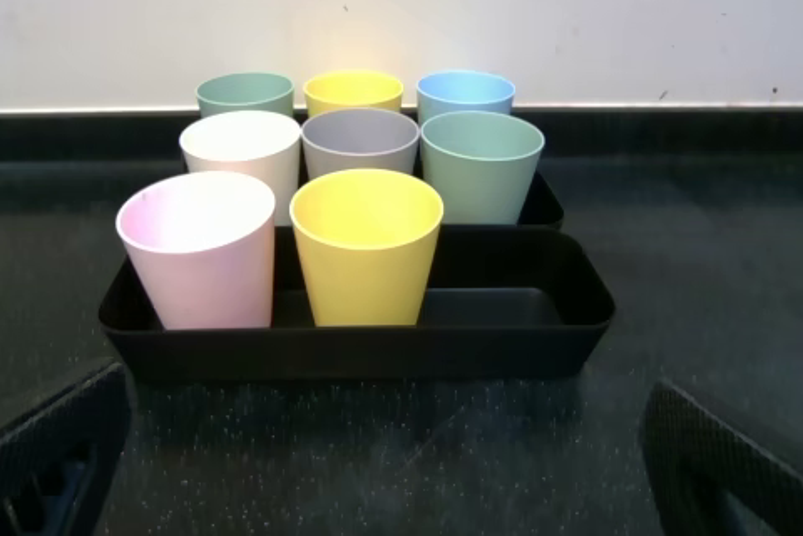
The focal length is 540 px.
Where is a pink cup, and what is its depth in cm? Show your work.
Position in the image: (194, 223)
Edge pixels: (194, 173), (198, 327)
Size in pixels = √((198 - 194)² + (327 - 173)²) = 154 px
Physical size ≈ 8.0 cm
Distance = focal length × physical size / size in pixels = 540 × 8.0 / 154 = 28.1 cm
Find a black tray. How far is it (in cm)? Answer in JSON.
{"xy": [519, 302], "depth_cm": 33.6}
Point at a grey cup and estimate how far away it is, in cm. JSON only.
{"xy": [355, 139], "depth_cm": 37.9}
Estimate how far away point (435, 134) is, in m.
0.365
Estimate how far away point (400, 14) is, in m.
0.441
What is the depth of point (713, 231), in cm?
40.9
